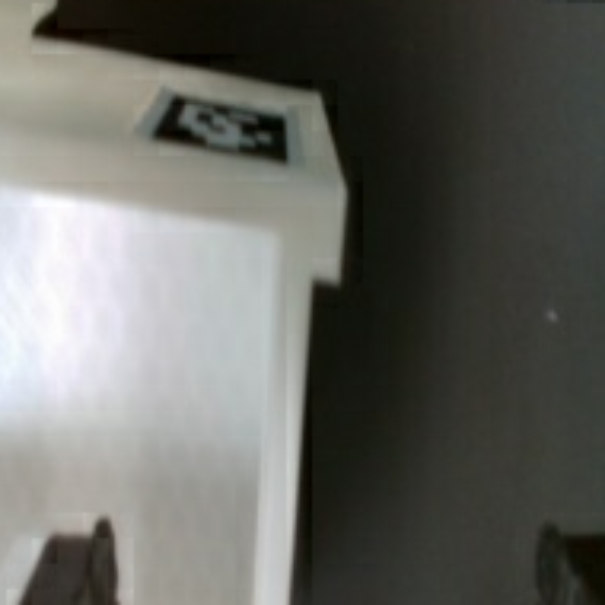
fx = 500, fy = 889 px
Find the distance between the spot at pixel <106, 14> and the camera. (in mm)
103 millimeters
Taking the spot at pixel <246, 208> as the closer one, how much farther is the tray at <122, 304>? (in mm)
46 millimeters
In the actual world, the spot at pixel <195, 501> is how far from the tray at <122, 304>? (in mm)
34 millimeters
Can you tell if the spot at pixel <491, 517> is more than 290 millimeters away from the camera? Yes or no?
No
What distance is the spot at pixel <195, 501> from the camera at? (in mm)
126 millimeters
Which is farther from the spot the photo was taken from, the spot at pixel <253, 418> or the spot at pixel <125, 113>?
The spot at pixel <253, 418>
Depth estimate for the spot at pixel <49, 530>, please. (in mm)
125 millimeters
